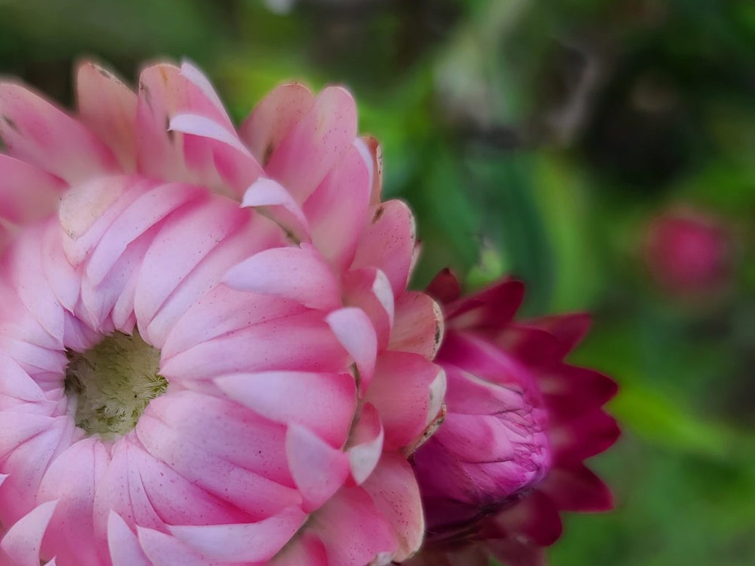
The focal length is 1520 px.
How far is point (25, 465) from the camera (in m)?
0.121
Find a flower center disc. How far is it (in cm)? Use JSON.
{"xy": [113, 383], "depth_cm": 12.6}
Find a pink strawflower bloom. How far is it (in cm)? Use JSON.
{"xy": [129, 392], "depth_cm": 12.6}
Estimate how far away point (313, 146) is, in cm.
11.7
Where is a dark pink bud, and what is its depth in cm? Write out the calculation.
Location: (482, 439)
Endpoints: (461, 534), (499, 350)
Span in pixels = √((499 - 461)² + (534 - 350)²) = 188 px
Actual span ≈ 1.4 cm
Depth = focal length × actual span / span in pixels = 1520 × 1.4 / 188 = 11.3 cm
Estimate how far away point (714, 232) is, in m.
0.217
